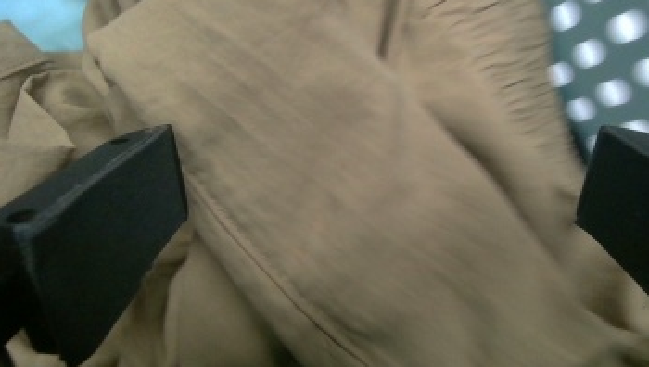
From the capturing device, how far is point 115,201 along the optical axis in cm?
6.8

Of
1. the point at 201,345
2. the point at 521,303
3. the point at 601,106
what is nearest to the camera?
the point at 521,303

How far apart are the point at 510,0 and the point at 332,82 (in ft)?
0.257

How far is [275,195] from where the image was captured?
0.082 metres

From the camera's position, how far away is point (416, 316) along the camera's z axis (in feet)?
0.254

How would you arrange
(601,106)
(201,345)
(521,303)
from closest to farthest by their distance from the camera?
(521,303)
(201,345)
(601,106)

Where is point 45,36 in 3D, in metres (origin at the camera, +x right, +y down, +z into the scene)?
(-0.106, -0.056, 0.159)

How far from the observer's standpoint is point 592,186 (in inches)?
3.22

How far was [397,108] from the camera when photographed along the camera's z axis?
0.285 feet

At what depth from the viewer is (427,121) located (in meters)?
0.090

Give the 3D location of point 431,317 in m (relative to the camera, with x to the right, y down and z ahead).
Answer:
(0.021, 0.026, 0.077)

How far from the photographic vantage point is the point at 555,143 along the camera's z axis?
0.135 meters

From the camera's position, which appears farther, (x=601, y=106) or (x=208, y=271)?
(x=601, y=106)

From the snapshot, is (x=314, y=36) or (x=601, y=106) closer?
(x=314, y=36)

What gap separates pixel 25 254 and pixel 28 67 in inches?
4.75

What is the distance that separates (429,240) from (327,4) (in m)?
0.054

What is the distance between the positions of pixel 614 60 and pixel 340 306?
0.112 meters

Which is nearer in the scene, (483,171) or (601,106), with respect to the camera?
(483,171)

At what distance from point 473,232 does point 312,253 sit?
0.033 metres

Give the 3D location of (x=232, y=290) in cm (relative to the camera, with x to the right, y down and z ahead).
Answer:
(-2.2, 2.5, 9.8)

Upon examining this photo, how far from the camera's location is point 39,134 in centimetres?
10.6

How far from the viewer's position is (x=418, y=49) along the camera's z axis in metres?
0.109

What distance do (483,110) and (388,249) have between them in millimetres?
43
